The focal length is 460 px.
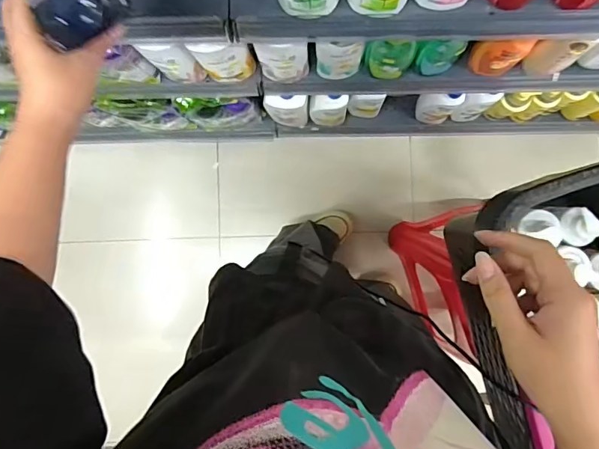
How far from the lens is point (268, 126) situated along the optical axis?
1.252m

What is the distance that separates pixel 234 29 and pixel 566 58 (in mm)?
623

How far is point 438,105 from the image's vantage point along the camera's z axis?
1081 mm

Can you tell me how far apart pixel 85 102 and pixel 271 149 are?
0.990 metres

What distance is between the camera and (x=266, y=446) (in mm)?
243

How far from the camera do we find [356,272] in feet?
4.736

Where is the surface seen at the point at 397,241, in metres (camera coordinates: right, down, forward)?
(0.280, 0.045, 1.294)

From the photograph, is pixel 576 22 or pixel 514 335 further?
pixel 576 22

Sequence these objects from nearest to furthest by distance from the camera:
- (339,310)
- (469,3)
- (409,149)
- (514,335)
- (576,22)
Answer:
(514,335)
(339,310)
(469,3)
(576,22)
(409,149)

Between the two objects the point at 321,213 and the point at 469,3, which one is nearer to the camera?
the point at 469,3

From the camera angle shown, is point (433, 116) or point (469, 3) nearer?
point (469, 3)

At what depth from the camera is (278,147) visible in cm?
143.0

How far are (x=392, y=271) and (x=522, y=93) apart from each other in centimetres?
63.5

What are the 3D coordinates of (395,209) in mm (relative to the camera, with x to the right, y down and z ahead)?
(303, -48, 1413)

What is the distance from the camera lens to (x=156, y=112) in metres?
1.126

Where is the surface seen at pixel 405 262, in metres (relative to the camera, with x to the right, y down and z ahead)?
(0.295, 0.102, 1.263)

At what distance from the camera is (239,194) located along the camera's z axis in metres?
1.430

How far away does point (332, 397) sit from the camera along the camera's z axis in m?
0.304

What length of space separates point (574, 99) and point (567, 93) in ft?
0.117

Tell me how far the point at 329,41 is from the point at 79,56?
0.452 m

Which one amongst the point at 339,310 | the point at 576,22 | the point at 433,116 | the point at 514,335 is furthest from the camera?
the point at 433,116

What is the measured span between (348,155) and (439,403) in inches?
44.92

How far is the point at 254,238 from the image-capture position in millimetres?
1457
